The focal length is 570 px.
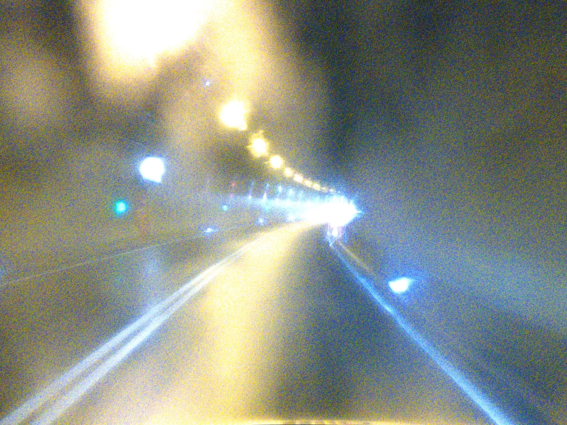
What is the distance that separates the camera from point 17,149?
48.9 feet

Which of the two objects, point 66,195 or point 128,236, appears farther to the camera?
point 128,236

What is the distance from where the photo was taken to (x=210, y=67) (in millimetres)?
15437

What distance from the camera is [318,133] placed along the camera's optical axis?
28676 millimetres

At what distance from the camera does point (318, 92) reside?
1836cm

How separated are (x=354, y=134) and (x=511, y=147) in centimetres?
1800

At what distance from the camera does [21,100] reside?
14.7 m

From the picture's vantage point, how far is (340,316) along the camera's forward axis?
27.6ft

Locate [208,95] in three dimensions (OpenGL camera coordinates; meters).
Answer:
(-2.50, 3.72, -19.05)

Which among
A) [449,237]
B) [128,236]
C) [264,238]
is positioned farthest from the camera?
[264,238]

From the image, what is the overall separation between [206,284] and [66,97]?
8.40 meters

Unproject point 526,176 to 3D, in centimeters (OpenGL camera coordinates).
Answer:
(348, 49, -810)

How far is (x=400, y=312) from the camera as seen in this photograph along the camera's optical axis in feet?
28.5

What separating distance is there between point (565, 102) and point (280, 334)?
174 inches

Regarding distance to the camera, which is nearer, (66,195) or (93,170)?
(66,195)

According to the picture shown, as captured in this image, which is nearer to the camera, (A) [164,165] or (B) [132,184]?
(B) [132,184]

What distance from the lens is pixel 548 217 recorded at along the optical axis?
7392 millimetres

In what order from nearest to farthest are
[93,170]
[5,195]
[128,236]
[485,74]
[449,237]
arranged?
[485,74] < [449,237] < [5,195] < [93,170] < [128,236]

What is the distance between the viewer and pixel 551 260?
707 cm

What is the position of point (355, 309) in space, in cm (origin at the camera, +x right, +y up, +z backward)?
(114, -146, -896)

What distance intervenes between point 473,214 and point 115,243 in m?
14.9

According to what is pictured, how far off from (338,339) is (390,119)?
12046mm

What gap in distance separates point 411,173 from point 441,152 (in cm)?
382
